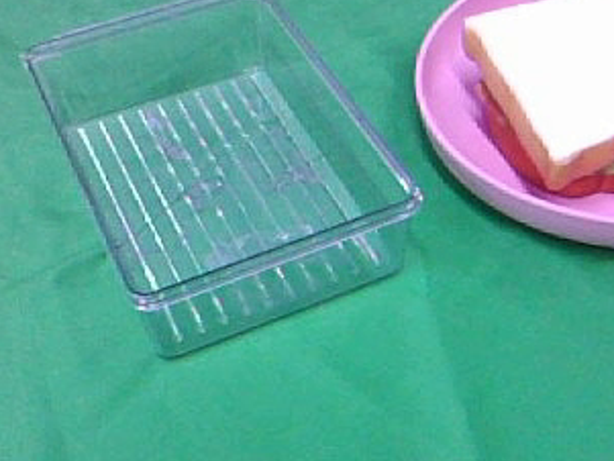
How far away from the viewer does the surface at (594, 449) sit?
It's 0.399 meters away.

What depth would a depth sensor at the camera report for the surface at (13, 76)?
Roughly 0.583 meters.

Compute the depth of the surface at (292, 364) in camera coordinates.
That's 0.435 meters.

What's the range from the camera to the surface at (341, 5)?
I'd say 0.616 meters.

